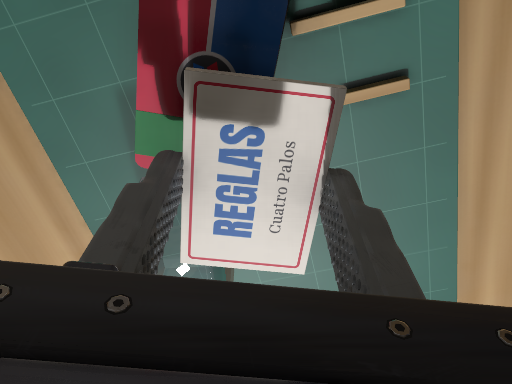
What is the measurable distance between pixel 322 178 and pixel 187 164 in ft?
0.178

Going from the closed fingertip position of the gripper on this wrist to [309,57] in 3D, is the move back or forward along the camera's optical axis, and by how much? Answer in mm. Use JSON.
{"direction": "forward", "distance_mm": 97}

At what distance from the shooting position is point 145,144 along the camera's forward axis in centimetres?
18.6

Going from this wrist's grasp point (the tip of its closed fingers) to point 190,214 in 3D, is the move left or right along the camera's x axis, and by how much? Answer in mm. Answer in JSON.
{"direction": "left", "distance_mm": 27}

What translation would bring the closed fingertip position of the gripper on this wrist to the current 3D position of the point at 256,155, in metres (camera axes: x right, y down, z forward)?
(0.001, -0.010, -0.010)

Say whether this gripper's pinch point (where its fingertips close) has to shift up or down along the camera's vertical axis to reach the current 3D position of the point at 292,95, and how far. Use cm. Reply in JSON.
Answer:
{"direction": "up", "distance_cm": 3.0}

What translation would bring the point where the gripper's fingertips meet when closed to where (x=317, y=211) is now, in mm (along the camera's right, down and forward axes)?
(27, 13, 3)

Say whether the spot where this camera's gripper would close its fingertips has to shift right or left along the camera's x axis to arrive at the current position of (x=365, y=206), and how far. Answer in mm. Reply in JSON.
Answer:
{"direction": "right", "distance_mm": 38}

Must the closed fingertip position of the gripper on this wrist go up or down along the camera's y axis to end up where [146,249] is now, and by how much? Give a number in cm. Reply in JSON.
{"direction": "down", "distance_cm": 2.0}

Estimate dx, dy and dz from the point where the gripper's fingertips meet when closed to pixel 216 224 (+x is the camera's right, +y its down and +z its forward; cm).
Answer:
(-1.6, 1.9, 0.7)

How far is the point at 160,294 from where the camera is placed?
0.237 feet

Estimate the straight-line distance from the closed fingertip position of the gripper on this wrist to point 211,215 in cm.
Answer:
2.4

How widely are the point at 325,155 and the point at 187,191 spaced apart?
5.8 cm

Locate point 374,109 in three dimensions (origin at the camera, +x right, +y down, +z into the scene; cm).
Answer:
(8.4, -5.8, 27.9)

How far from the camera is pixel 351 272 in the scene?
0.378 ft

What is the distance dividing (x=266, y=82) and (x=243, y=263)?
83 millimetres

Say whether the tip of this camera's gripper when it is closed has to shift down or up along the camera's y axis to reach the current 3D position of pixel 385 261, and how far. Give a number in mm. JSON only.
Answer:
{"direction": "down", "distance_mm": 24}

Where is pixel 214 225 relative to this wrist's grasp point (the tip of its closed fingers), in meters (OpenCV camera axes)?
(-0.017, 0.019, 0.007)

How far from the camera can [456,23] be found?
25.1 cm

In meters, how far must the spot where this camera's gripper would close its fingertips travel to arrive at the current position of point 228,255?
0.038
